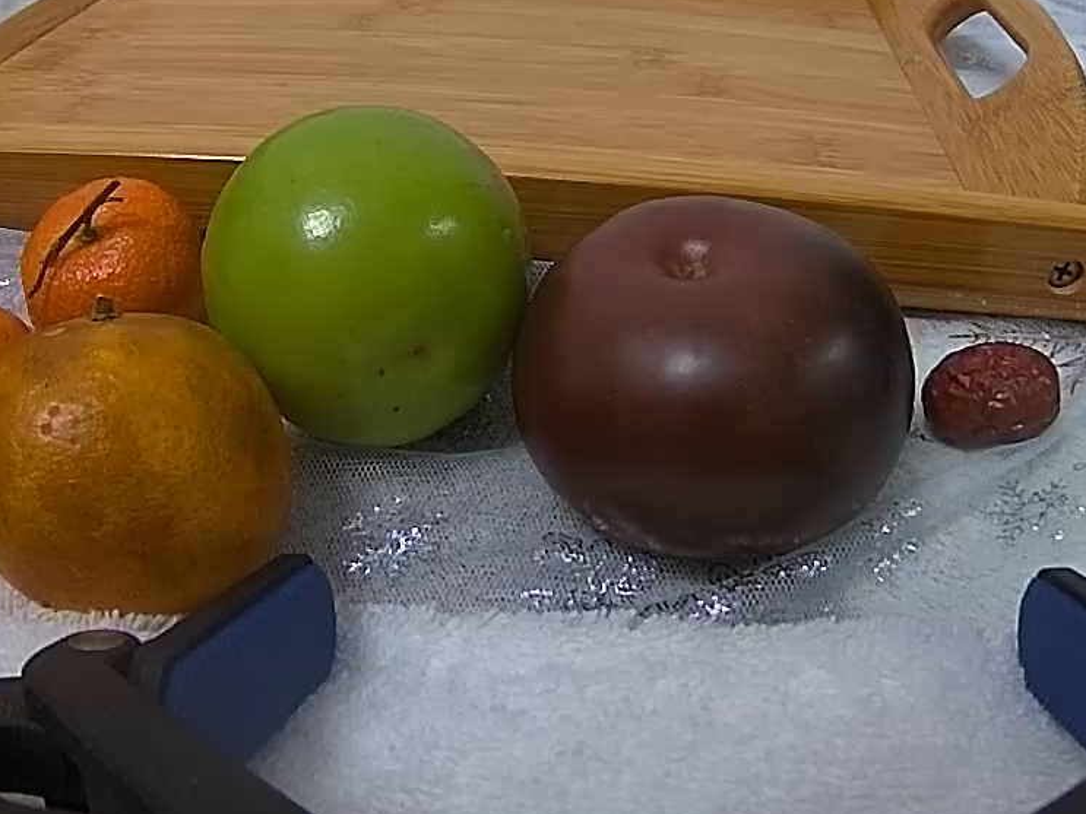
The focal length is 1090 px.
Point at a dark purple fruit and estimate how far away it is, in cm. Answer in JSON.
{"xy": [716, 364], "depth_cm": 15.3}
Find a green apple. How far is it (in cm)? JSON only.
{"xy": [367, 238], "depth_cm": 16.4}
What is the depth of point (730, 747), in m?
0.132
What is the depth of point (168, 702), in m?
0.088
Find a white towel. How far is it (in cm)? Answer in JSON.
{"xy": [481, 740], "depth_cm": 13.0}
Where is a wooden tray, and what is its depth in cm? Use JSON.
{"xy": [619, 67], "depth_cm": 32.3}
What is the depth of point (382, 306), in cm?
16.4
